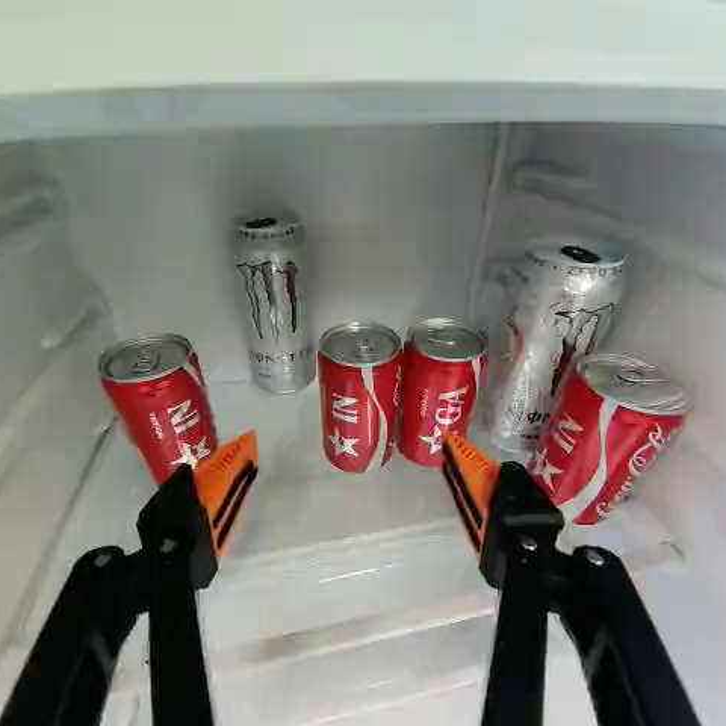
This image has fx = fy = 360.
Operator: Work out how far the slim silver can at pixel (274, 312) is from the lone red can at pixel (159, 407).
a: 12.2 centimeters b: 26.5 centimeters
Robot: a
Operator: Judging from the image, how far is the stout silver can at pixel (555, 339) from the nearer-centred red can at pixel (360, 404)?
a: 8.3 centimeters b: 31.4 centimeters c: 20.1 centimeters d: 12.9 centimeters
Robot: d
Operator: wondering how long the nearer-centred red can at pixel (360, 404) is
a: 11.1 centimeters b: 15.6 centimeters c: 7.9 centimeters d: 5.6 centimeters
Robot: a
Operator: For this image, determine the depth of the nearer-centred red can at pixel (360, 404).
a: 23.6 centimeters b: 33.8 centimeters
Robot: a
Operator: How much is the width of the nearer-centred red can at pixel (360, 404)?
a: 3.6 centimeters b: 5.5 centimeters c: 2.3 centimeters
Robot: b
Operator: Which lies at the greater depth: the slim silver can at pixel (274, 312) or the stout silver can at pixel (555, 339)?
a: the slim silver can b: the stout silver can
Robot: a
